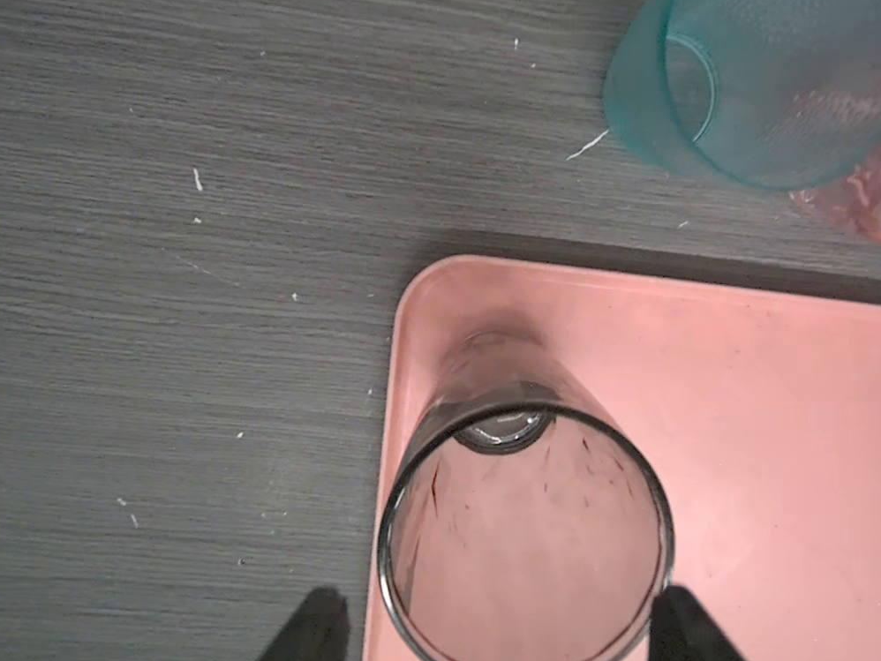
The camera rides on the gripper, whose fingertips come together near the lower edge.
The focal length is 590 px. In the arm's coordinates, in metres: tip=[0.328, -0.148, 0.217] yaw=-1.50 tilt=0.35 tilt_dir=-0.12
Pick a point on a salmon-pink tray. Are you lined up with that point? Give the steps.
Salmon-pink tray: at (869, 447)
Going straight down, the gripper lands at: (458, 341)
Offset right in the picture ~ 0.223 m
Offset up in the picture ~ -0.060 m
Picture right, in the arm's axes = (cos(yaw), sin(yaw)) = (cos(-1.50), sin(-1.50)) = (0.071, -0.997)
Picture up, in the arm's axes = (-sin(yaw), cos(yaw)) = (0.997, 0.071)
Move = offset right * picture right + offset up * picture up = 0.223 * (0.071, -0.997) + (-0.060) * (0.997, 0.071) = (-0.044, -0.227) m
Target = tip + move = (0.328, -0.148) + (-0.044, -0.227) = (0.284, -0.375) m
Length of the move = sqrt((-0.044)**2 + (-0.227)**2) = 0.231 m
Lined up (within 0.02 m)? 0.231 >= 0.02, so no
